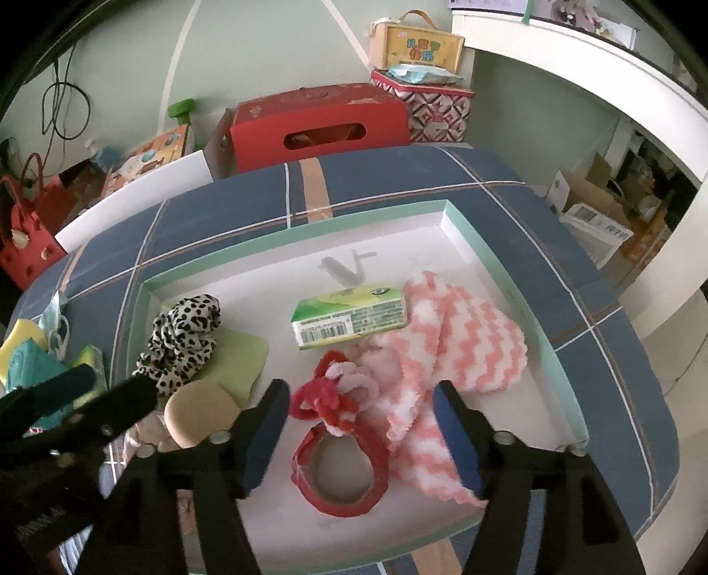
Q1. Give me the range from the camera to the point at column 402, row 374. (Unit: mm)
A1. 134 millimeters

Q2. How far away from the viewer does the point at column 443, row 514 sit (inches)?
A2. 5.0 inches

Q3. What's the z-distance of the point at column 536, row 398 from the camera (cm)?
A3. 15.9 centimeters

